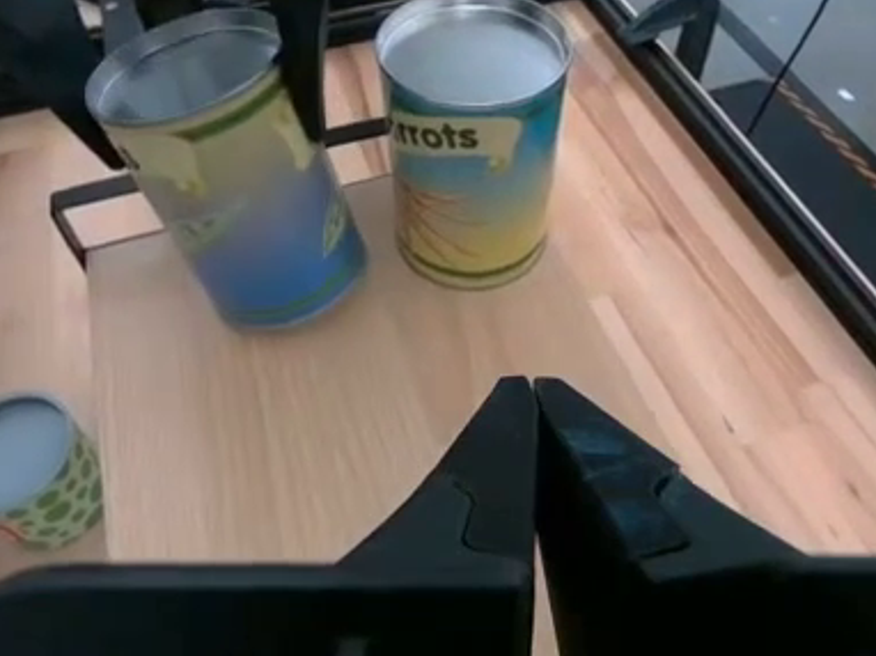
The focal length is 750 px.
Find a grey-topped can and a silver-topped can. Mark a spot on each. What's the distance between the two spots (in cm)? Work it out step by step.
Grey-topped can: at (17, 459), depth ≈ 36.4 cm
Silver-topped can: at (475, 47), depth ≈ 25.8 cm
Offset across the image ≈ 28.2 cm
Depth offset = 36.4 - 25.8 = 10.6 cm
Total distance = sqrt(offset across the image^2 + depth offset^2) = sqrt(28.2^2 + 10.6^2) = 30.1 cm
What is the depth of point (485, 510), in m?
0.07
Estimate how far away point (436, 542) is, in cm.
6.0
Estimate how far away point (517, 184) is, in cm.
27.0
